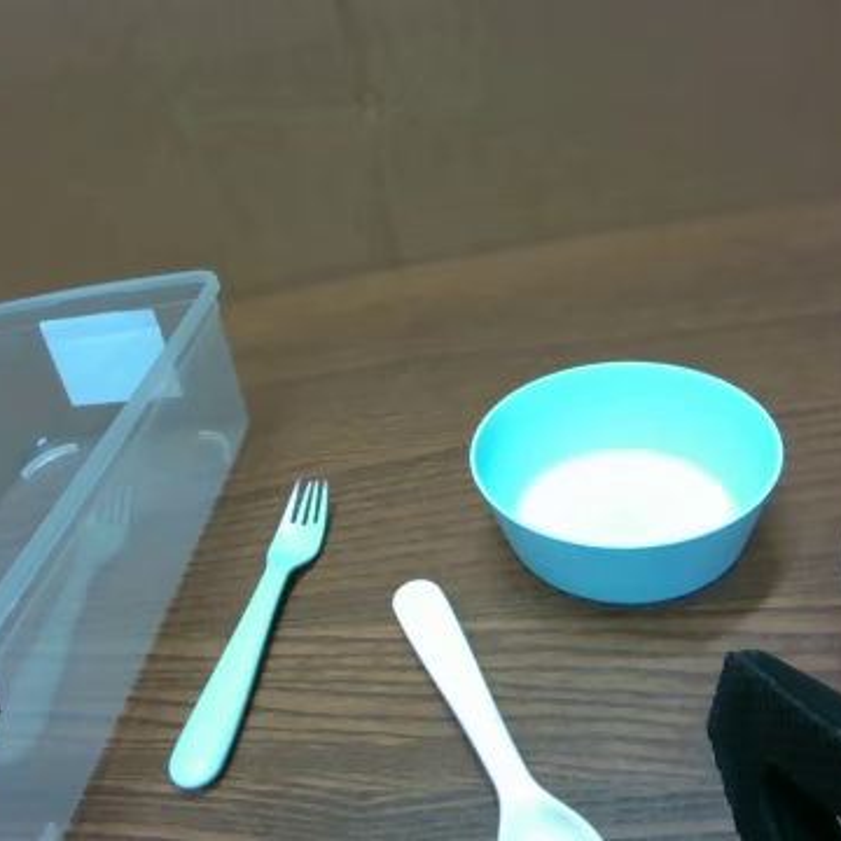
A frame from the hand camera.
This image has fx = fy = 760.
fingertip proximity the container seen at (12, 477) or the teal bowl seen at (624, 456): the teal bowl
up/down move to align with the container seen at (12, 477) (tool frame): 17 cm down
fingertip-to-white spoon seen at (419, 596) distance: 23 cm
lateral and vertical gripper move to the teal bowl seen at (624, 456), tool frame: 13 cm right, then 10 cm down
